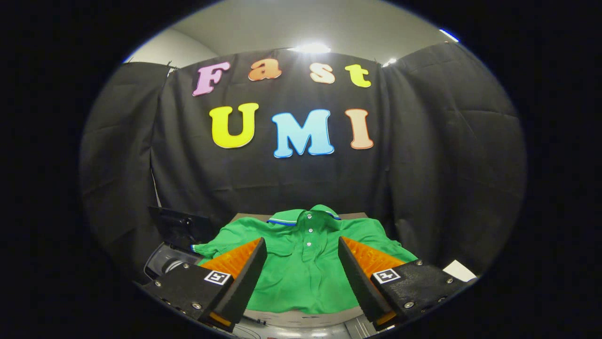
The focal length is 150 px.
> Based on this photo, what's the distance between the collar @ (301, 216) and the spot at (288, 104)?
~32.1 inches
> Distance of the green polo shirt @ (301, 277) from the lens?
~7.2 inches
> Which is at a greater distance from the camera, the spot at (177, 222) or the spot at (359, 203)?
the spot at (359, 203)
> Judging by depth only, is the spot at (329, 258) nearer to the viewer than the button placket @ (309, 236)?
yes
